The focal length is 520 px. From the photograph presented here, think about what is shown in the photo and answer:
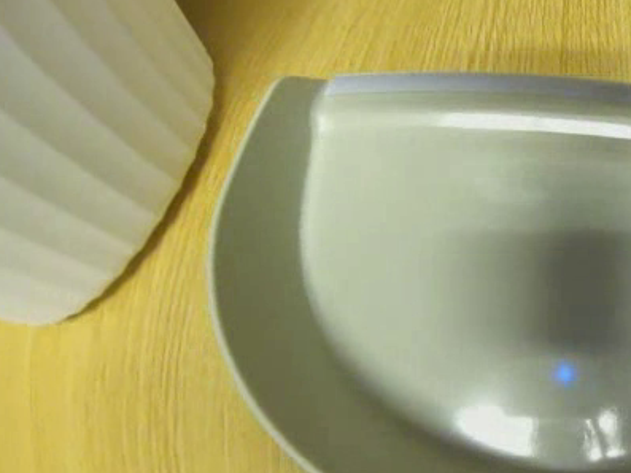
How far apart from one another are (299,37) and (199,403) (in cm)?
18.9

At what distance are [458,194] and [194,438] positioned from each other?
0.138 metres

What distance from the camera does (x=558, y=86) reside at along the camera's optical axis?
132 mm

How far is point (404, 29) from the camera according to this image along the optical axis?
0.217 meters

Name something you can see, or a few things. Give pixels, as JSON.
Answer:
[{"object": "dustpan", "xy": [558, 276]}, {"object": "garbage bin", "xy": [26, 134]}, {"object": "desktop", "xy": [97, 467]}]

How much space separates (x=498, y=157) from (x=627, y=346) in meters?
0.073

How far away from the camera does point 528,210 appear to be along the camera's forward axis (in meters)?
0.134

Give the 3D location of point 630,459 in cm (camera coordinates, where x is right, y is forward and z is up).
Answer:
(7.6, 10.0, -6.6)

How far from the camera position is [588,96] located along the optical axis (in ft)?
0.420

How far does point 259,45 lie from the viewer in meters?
0.254

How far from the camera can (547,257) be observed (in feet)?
0.422

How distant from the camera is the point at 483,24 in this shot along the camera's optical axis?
0.661ft

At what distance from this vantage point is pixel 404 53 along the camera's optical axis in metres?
0.210

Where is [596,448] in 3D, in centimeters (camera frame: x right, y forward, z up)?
(6.8, 10.5, -6.3)
